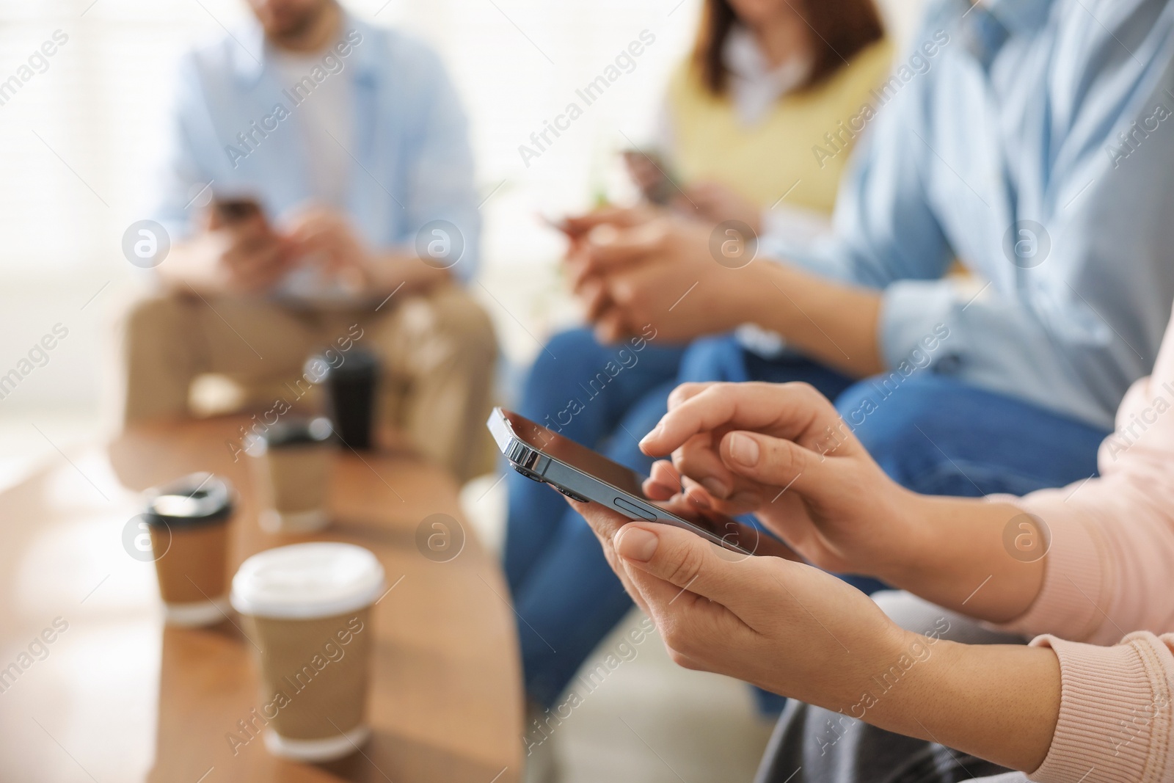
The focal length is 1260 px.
(1) Estimate depth: the paper coffee cup @ column 310, row 643.
Solution: around 76.7 cm
(2) Estimate the distance from the camera to the dark coffee cup @ column 191, row 547.
Solution: around 92.4 cm
(3) I need to know which is nearer the camera, point column 971, row 164 or the white plastic lid @ column 308, row 581.
Solution: the white plastic lid @ column 308, row 581
